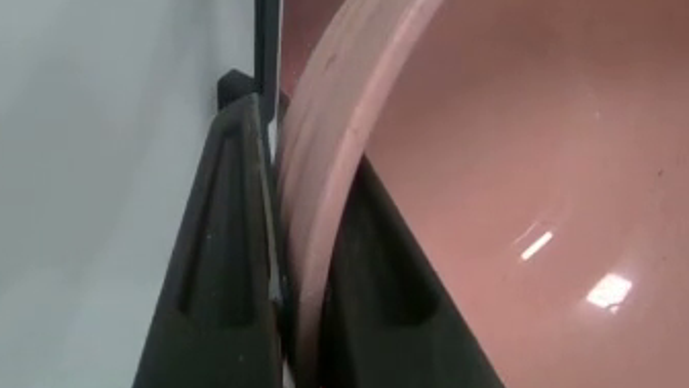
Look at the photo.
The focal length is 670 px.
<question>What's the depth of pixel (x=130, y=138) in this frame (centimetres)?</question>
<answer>22.0 cm.</answer>
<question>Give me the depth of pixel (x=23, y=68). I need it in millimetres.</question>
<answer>163 mm.</answer>
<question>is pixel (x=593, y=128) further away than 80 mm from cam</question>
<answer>Yes.</answer>
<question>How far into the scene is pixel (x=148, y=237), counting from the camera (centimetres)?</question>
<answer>26.7 cm.</answer>
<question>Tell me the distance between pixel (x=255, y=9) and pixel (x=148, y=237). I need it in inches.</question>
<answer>4.0 in.</answer>
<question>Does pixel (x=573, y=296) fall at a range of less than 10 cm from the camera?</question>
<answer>No.</answer>
